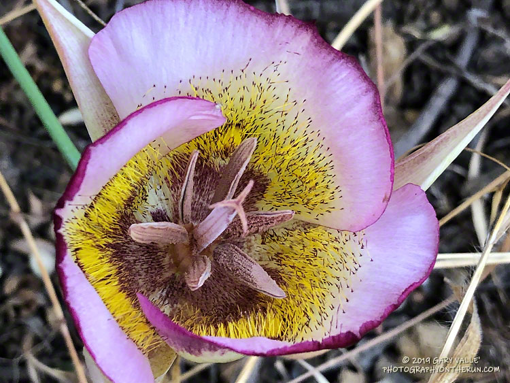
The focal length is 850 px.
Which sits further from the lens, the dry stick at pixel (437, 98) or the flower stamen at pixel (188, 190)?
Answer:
dry stick
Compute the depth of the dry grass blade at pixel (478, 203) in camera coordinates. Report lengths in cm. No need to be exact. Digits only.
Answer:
15
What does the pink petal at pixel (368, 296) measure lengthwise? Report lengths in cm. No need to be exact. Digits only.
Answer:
4
